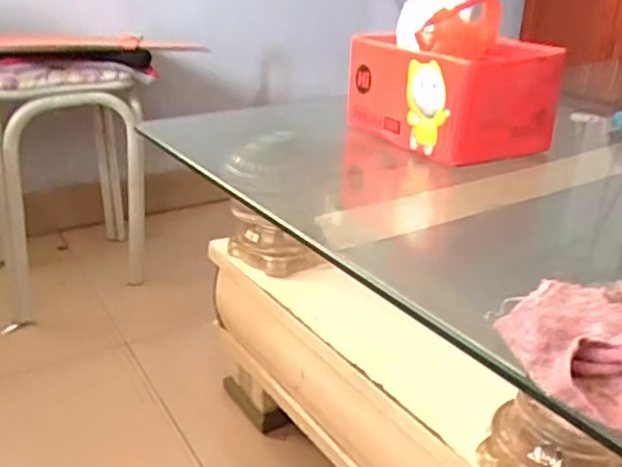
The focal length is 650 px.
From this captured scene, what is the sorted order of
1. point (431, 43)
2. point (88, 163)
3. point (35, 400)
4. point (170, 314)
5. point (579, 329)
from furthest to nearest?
1. point (88, 163)
2. point (170, 314)
3. point (35, 400)
4. point (431, 43)
5. point (579, 329)

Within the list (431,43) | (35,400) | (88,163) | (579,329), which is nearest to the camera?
(579,329)

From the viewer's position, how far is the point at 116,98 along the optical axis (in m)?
1.100

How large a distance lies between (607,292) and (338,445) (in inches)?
16.56

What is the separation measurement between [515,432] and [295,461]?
452mm

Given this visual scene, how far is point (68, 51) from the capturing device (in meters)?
1.025

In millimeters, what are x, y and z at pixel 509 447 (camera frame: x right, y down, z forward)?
(169, 182, 564)

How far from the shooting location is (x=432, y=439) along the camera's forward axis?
625mm

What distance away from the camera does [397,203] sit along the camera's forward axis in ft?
3.652

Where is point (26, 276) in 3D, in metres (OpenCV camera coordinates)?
(-0.554, 0.084, 1.251)

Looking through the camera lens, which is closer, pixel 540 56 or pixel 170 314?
pixel 540 56

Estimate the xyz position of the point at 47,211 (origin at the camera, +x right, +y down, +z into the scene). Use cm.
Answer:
(-60.2, -5.1, 146.9)

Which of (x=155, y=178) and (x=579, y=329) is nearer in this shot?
(x=579, y=329)

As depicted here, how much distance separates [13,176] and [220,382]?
51.2 centimetres

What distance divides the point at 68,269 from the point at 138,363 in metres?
0.372

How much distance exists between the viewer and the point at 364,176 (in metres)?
0.872

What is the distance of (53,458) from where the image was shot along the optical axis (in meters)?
0.946

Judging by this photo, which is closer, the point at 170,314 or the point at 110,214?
the point at 170,314

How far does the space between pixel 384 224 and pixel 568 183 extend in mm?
425

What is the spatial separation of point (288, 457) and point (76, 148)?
814 millimetres

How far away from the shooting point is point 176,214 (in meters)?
1.514

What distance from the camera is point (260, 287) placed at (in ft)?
2.838

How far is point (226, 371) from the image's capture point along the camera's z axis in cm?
106.2
